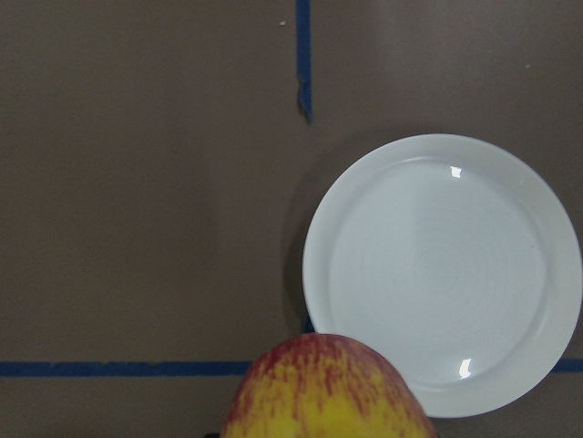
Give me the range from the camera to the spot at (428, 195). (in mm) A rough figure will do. 292 millimeters
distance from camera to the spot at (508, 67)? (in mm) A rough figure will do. 305 millimeters
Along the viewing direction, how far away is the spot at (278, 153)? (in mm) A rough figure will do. 295 millimeters
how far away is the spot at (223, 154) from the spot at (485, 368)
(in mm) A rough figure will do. 231 millimeters
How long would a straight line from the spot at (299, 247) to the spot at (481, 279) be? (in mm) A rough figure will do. 127 millimeters
